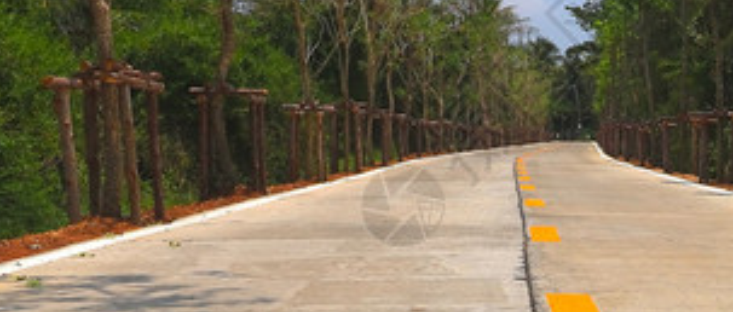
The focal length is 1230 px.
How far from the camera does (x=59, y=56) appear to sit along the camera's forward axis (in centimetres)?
2733

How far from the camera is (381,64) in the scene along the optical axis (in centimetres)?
5642

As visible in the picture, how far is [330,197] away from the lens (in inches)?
822

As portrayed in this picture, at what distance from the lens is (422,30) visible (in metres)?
50.2

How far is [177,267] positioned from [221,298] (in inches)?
80.6

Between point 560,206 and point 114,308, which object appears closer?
point 114,308

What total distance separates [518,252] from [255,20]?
128 feet

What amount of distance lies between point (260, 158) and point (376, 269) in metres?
15.6

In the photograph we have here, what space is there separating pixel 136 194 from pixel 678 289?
379 inches

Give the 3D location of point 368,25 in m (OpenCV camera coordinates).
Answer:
(0.10, -4.50, 42.51)

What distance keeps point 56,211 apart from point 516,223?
12935mm

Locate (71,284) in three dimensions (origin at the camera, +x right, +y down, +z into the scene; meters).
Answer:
(-1.90, 0.83, 8.29)

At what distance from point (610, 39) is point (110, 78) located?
54968 mm

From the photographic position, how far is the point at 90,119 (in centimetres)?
1586

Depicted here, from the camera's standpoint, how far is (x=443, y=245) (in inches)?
415

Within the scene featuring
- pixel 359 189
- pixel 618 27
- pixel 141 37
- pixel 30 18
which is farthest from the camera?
pixel 618 27

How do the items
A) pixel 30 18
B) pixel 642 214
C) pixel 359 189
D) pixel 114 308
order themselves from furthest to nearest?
pixel 30 18
pixel 359 189
pixel 642 214
pixel 114 308

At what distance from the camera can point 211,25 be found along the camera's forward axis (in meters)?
38.7

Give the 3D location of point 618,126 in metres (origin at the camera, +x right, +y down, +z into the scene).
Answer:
(13.52, -1.55, 65.28)

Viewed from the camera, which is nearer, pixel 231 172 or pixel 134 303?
pixel 134 303

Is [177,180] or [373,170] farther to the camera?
[373,170]

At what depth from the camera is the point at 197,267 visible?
923 centimetres

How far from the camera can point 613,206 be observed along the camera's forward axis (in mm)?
16260
